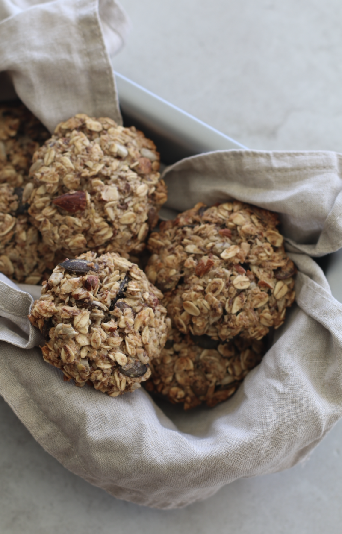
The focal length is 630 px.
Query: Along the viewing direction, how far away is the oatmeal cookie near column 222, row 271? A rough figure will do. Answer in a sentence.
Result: In this image, the depth of the oatmeal cookie near column 222, row 271 is roughly 11 inches.
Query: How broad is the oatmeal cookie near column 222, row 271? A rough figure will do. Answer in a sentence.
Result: A gripper closing on the oatmeal cookie near column 222, row 271 needs an opening of about 3 inches.
